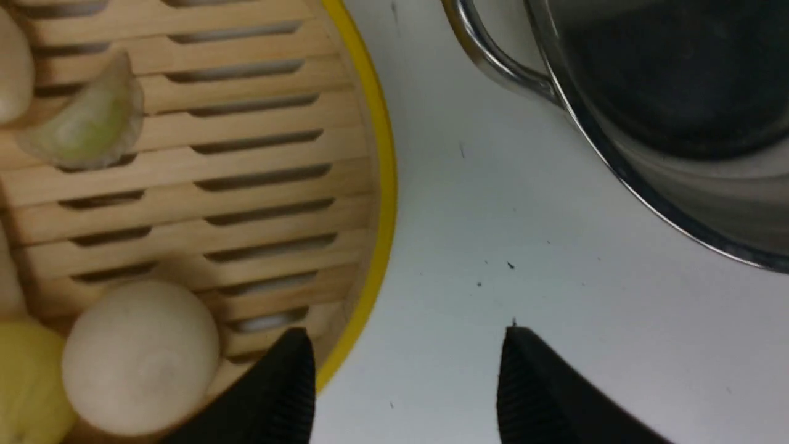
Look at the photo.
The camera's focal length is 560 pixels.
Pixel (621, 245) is 0.00 m above the table.
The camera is 0.26 m above the table.
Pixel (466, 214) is 0.00 m above the table.
